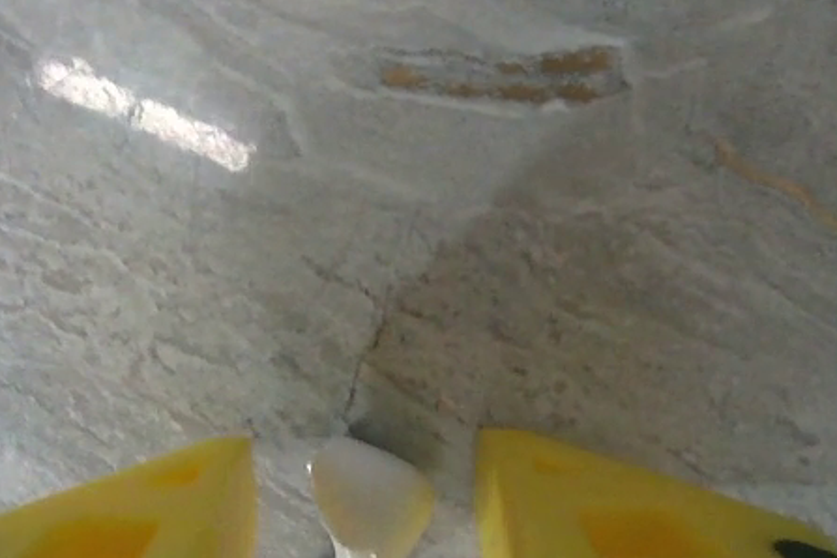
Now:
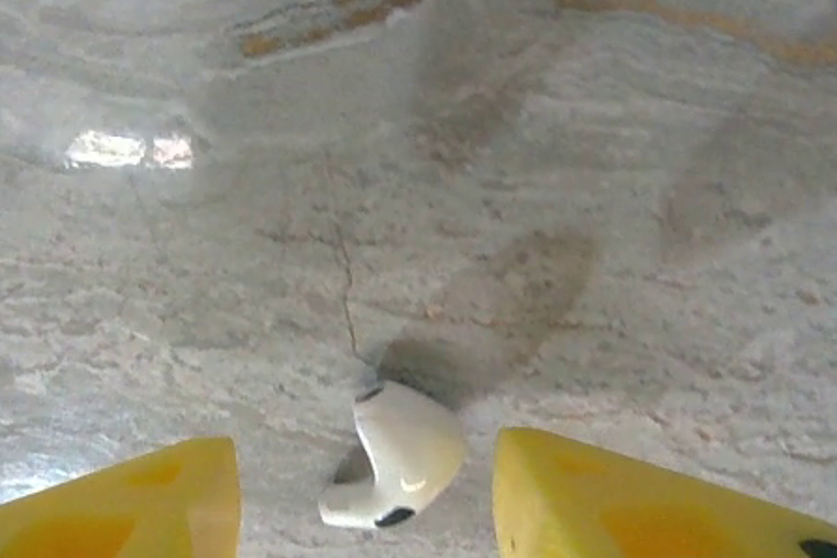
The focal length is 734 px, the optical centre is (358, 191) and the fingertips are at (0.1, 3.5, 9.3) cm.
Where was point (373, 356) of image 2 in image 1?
[360, 426]
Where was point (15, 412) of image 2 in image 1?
out of view
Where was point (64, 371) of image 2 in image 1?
[25, 320]
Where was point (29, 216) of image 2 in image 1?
[68, 149]
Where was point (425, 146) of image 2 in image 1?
[520, 243]
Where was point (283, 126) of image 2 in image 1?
[386, 166]
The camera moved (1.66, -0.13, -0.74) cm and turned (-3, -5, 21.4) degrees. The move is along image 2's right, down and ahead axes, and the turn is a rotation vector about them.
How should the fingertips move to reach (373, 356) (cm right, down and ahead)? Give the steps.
In image 1: (360, 426)
Lens distortion: small
With the camera's turn undone = (360, 426) rotated by (3, 5, -21.4) degrees = (501, 359)
Disparity in x = 501 − 373 = 128 px
Pixels from centre = 501 − 358 = 143 px
Depth = (focal length × move right − pixels from centre × move ahead) / disparity = (734 × 1.66 − 143 × (-0.74)) / 128 = (1218.44 − (-105.82)) / 128 = 1324.26 / 128 = 10.3 cm
Right of the camera = (x − centre x) × depth / focal length = (373 − 358) × 10.3 / 734 = 0.2 cm
Down from the camera = (y − centre y) × depth / focal length = (356 − 191) × 10.3 / 734 = 2.3 cm
From the fingertips = (right, down, depth) − fingertips = (0.2, 2.3, 10.3) − (0.1, 3.5, 9.3) = (0.1, -1.2, 1.0) cm
If I closed now, would that point be between the fingertips? maybe
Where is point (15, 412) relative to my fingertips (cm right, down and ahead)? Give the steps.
In image 1: out of view, so can't triangulate
Depth by eye ≈ 11.8 cm
Right of the camera = (x − centre x) × depth / focal length = (15 − 358) × 11.8 / 734 = -5.5 cm
Down from the camera = (y − centre y) × depth / focal length = (412 − 191) × 11.8 / 734 = 3.6 cm
From the fingertips = (right, down, depth) − fingertips = (-5.5, 3.6, 11.8) − (0.1, 3.5, 9.3) = (-5.6, 0.1, 2.5) cm
If I closed now, would that point be between the fingertips? no
